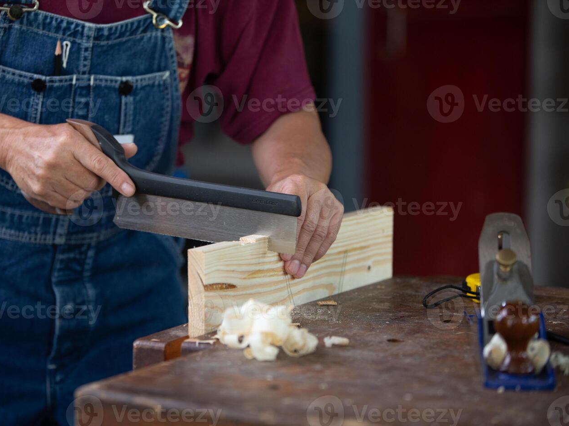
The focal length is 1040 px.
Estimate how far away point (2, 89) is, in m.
1.237
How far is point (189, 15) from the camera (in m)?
1.340
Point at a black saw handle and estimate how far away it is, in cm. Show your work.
Pixel: (187, 185)
Edge pixels: (67, 121), (297, 216)
Size in pixels = sqrt((297 - 67)^2 + (216 - 121)^2) = 249 px
Physical size: about 26.9 cm
Distance = focal length * physical size / size in pixels = 1040 * 26.9 / 249 = 112.4 cm
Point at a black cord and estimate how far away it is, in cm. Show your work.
Pixel: (448, 298)
Edge pixels: (421, 300), (477, 291)
Size in pixels = sqrt((477 - 421)^2 + (300 - 291)^2) = 57 px
Physical size: about 6.4 cm
Distance = focal length * physical size / size in pixels = 1040 * 6.4 / 57 = 116.8 cm
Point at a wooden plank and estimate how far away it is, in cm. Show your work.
Pixel: (267, 272)
Edge pixels: (189, 294), (391, 243)
Size in pixels = sqrt((391 - 189)^2 + (294 - 243)^2) = 208 px
Physical size: about 23.2 cm
Distance = focal length * physical size / size in pixels = 1040 * 23.2 / 208 = 116.0 cm
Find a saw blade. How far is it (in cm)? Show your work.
Pixel: (204, 221)
Edge pixels: (117, 209), (295, 233)
Size in pixels = sqrt((295 - 117)^2 + (233 - 209)^2) = 180 px
Physical size: about 20.1 cm
Distance = focal length * physical size / size in pixels = 1040 * 20.1 / 180 = 116.1 cm
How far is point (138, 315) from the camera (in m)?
1.383
